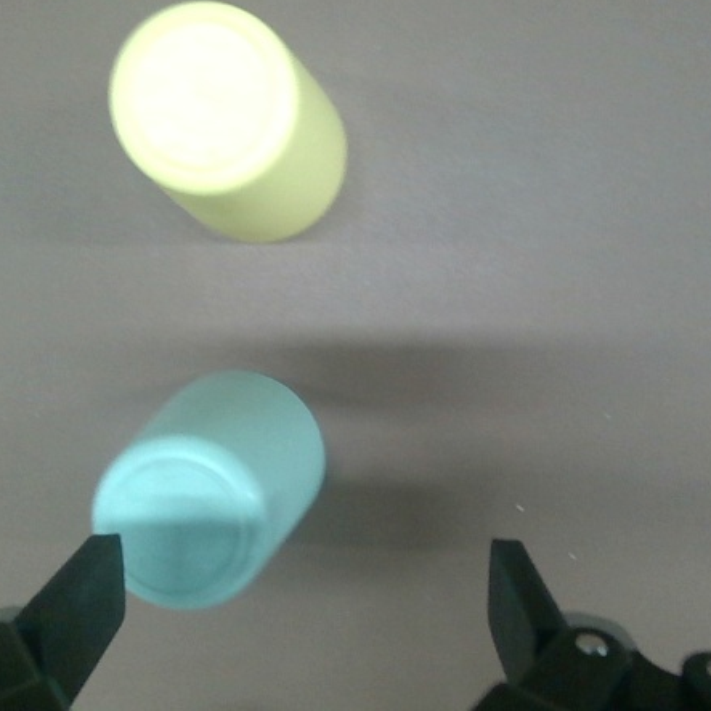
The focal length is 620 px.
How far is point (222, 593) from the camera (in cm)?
18.7
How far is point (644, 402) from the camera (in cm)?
26.5
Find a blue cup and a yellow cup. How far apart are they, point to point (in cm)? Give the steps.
Blue cup: at (215, 482), depth ≈ 18.5 cm
Yellow cup: at (223, 117), depth ≈ 18.1 cm
Gap across the image ≈ 10.7 cm
Depth gap = 18.5 - 18.1 = 0.4 cm
Distance = √(gap across the image² + depth gap²) = √(10.7² + 0.4²) = 10.7 cm
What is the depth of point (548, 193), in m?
0.260
